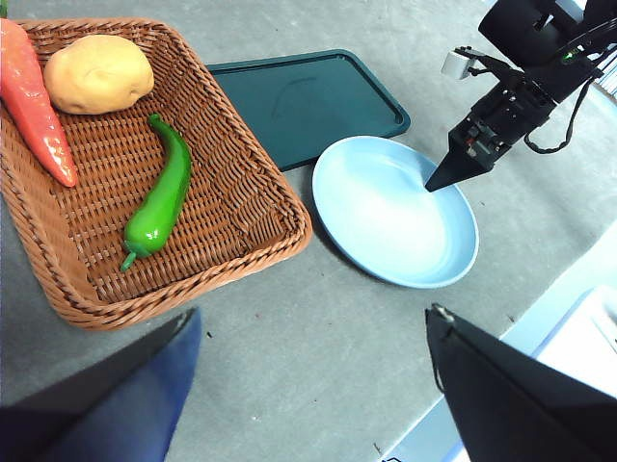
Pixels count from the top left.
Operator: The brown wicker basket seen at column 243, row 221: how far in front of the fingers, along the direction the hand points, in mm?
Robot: Still 260 millimetres.
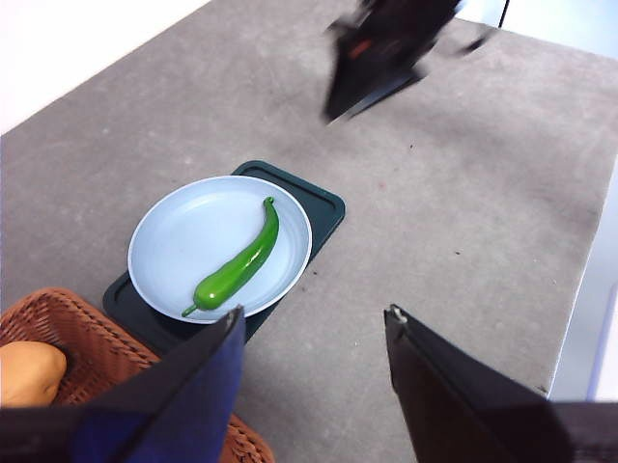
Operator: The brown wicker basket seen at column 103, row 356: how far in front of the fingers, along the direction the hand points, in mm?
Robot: Still 224 millimetres.
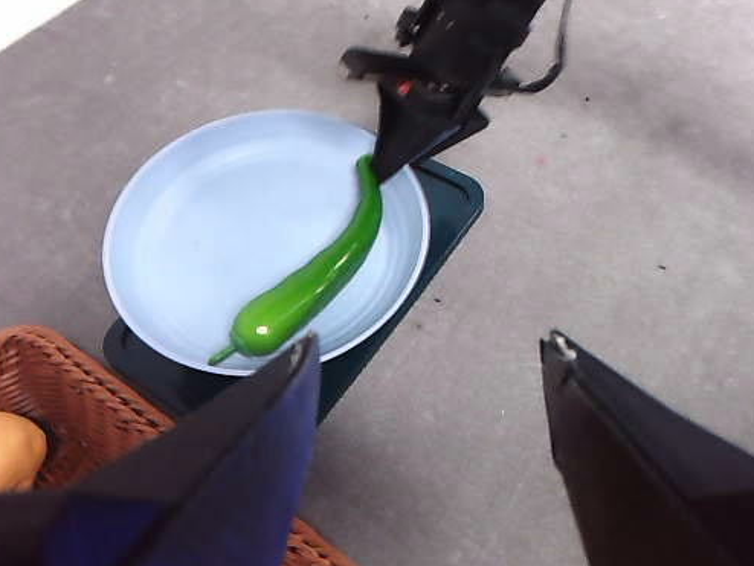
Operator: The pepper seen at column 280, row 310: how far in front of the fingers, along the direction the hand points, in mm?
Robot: Still 273 millimetres.
